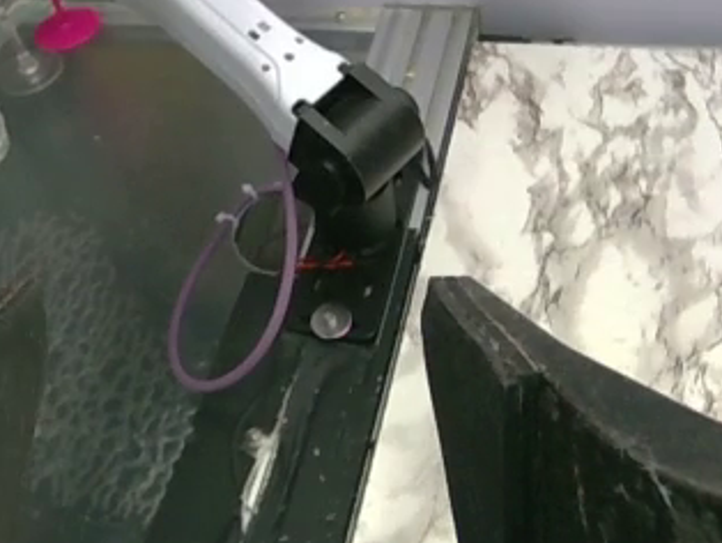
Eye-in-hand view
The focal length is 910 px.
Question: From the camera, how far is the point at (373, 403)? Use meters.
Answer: approx. 0.63 metres

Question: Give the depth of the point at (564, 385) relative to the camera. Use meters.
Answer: approx. 0.10 metres

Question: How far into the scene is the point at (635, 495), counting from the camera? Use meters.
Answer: approx. 0.07 metres

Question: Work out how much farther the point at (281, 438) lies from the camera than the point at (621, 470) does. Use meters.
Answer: approx. 0.54 metres

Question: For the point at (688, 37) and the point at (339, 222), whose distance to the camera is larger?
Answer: the point at (688, 37)

